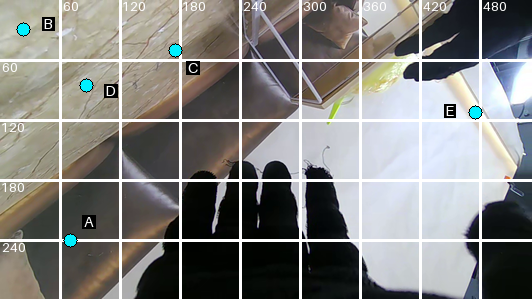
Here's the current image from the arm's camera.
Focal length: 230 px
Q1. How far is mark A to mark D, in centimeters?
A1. Around 32.3cm.

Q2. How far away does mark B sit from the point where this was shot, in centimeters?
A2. It's 13.0cm away.

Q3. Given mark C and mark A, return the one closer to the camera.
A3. Mark C is nearer the lens.

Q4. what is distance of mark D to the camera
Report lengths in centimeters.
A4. Maybe 23.6cm.

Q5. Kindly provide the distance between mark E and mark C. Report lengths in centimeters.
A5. Looks like 132.1cm.

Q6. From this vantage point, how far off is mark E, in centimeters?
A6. Around 104.4cm.

